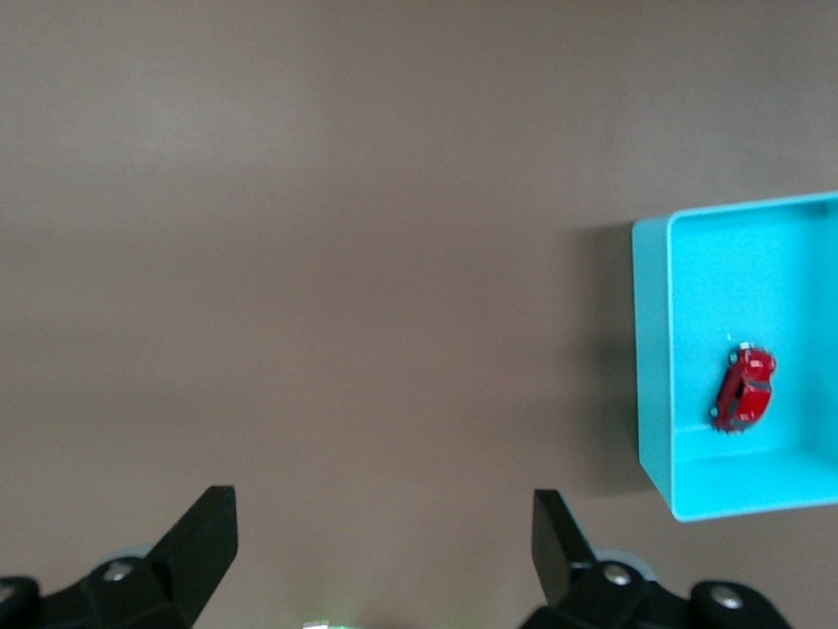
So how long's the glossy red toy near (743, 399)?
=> 10.1 cm
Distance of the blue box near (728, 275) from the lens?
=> 58.2 cm
